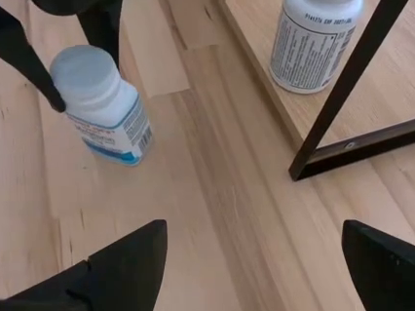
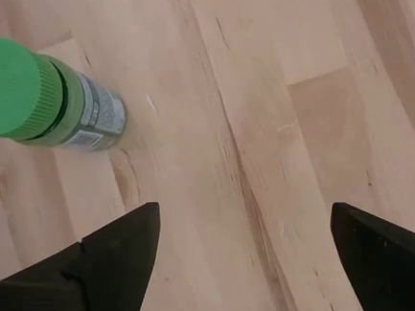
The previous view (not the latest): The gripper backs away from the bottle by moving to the left.
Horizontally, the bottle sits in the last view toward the left.
